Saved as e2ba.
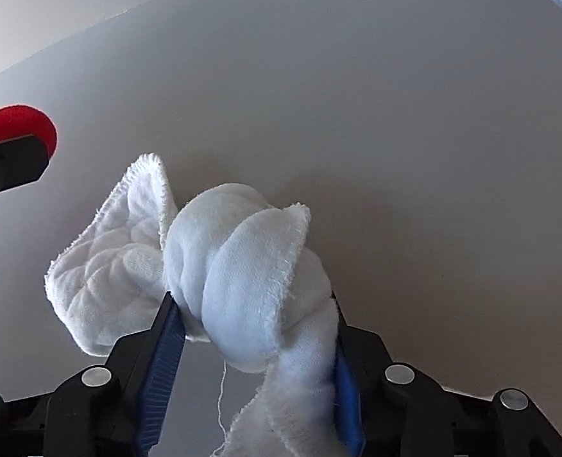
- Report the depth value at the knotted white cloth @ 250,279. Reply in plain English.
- Estimated at 9.5cm.
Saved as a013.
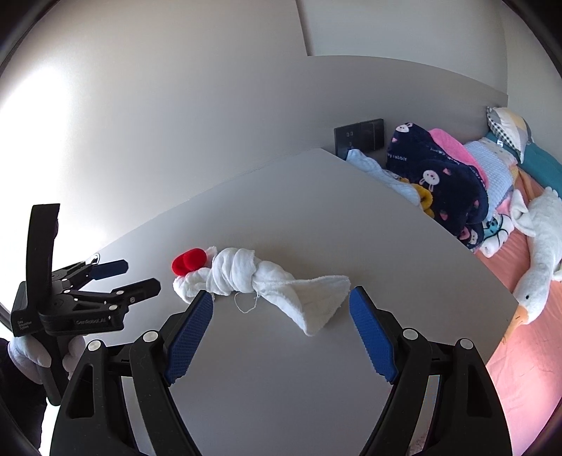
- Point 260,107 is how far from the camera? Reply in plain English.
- Its depth is about 35.9cm.
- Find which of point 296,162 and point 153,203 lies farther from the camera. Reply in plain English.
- Point 296,162 sits farther back.
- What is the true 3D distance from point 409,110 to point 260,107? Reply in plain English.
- Roughly 49.0cm.
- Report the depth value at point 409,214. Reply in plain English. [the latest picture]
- Approximately 27.8cm.
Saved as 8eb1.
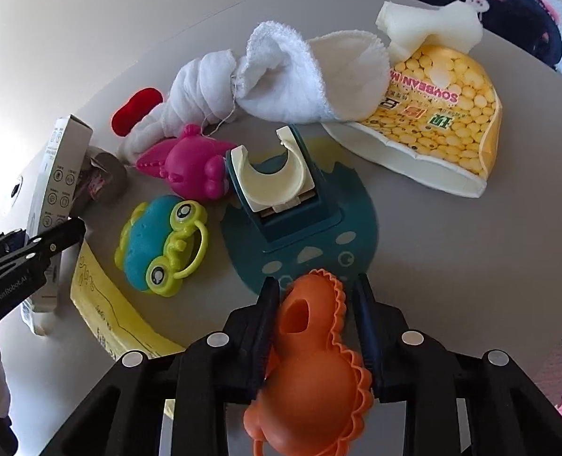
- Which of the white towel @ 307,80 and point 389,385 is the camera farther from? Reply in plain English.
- The white towel @ 307,80 sits farther back.
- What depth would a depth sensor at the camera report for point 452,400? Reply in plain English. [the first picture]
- Looks like 7.5cm.
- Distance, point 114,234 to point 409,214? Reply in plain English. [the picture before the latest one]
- I get 55.6cm.
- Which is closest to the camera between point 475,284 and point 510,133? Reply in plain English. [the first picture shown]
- That's point 475,284.
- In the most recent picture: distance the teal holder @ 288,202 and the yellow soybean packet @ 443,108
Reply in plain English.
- Just about 10.7cm.
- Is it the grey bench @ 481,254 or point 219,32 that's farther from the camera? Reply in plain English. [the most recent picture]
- It's point 219,32.
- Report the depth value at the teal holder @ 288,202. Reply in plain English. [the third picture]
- Depth: 12.2cm.
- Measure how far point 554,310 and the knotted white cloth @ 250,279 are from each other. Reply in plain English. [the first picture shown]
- About 12.5cm, straight-line.
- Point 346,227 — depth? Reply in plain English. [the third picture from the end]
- Looks like 15.7cm.
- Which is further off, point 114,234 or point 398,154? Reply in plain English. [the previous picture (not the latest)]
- My answer is point 398,154.
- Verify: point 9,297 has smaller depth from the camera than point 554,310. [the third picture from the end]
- No
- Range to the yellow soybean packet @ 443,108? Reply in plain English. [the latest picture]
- Approximately 13.6cm.
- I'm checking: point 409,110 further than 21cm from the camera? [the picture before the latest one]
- Yes
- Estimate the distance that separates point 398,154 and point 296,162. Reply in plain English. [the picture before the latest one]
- I'd say 26.7cm.
